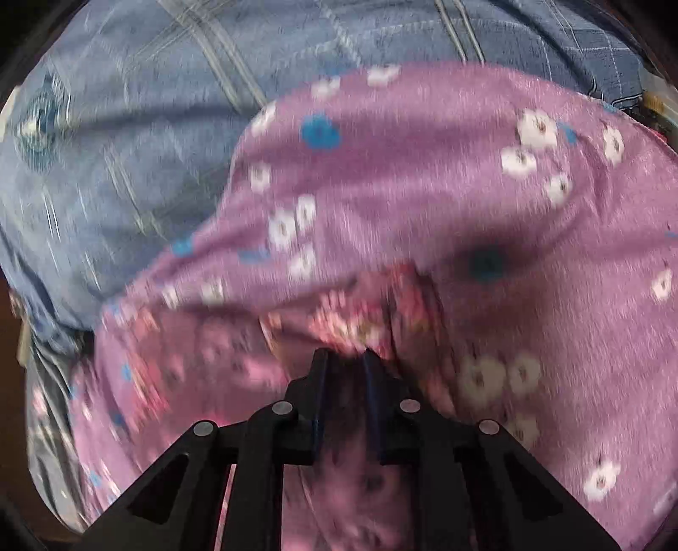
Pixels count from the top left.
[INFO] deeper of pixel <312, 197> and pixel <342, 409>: Pixel <312, 197>.
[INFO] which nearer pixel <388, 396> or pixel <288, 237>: Pixel <388, 396>.
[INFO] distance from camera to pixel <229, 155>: 0.163 m.
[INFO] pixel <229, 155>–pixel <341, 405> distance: 0.181 m.
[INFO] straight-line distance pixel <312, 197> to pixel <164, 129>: 0.142 m.
